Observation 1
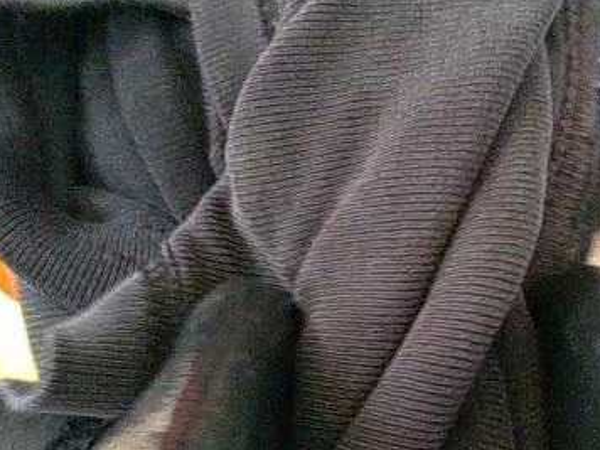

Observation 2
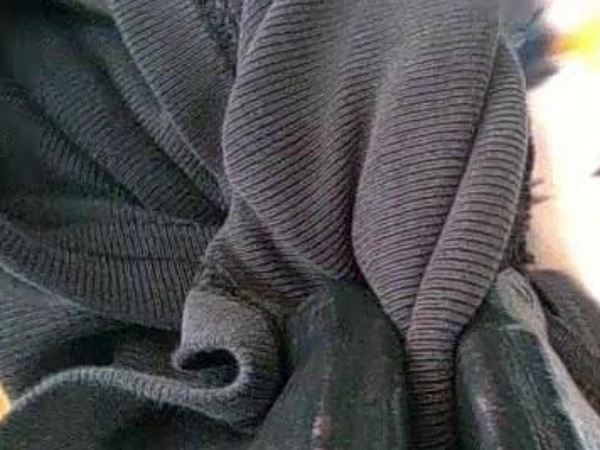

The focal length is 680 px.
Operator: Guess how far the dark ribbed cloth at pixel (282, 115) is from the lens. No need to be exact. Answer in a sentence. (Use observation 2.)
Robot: It's about 9 cm away.
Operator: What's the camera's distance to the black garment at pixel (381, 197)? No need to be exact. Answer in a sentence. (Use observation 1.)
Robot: I'd estimate 8 cm.
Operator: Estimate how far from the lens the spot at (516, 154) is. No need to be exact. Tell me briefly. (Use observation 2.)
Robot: About 8 cm from the camera.
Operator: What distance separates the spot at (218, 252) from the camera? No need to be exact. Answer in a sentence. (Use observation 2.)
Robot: The depth is 10 cm.
